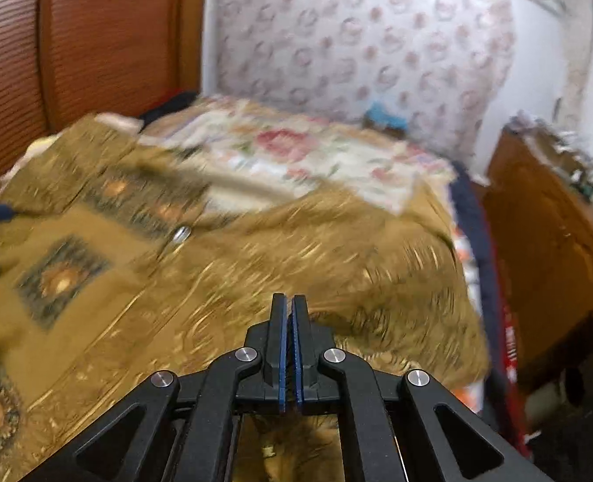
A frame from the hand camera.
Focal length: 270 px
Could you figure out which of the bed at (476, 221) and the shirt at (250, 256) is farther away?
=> The bed is more distant.
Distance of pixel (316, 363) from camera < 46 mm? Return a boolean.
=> False
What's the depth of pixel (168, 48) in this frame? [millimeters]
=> The camera is 958 mm from pixel (168, 48).
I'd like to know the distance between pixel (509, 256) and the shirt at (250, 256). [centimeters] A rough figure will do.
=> roughly 160 cm
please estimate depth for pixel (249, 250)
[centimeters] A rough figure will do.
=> I'd estimate 23 cm.
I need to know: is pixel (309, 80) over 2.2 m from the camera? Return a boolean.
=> False
